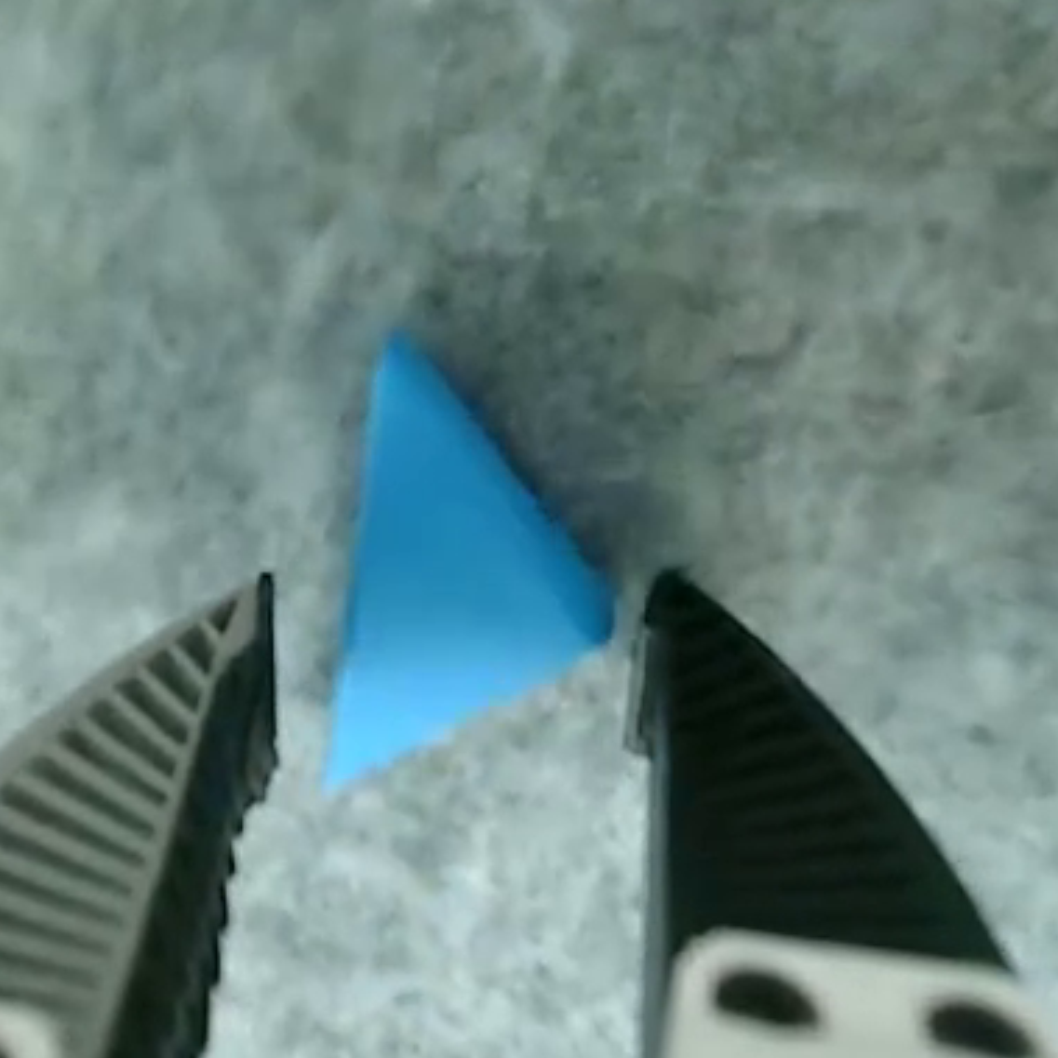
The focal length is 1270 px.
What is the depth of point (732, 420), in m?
0.111
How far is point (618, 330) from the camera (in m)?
0.109
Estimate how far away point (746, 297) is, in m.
0.106
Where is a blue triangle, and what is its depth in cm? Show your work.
Pixel: (473, 598)
Edge pixels: (356, 560), (609, 591)
Size in pixels = sqrt((609 - 356)^2 + (591 - 560)^2) = 255 px
Real size: about 2.4 cm
Depth = focal length * real size / size in pixels = 1270 * 2.4 / 255 = 12.0 cm
